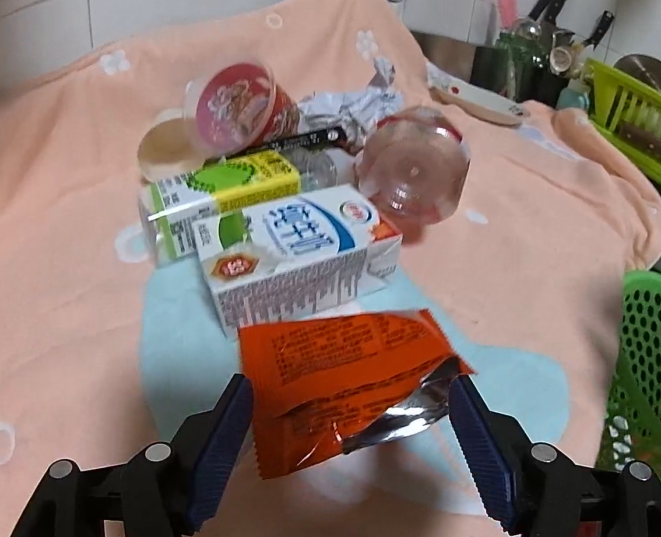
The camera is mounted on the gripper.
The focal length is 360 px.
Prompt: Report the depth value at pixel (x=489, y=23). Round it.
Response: ~61 cm

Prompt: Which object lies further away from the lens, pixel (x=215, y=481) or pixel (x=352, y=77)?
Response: Pixel (x=352, y=77)

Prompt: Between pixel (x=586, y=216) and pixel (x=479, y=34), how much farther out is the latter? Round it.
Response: ~29 cm

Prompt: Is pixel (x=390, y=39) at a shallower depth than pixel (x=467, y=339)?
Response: No

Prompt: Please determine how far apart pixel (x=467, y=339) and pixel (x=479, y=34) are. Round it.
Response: ~73 cm

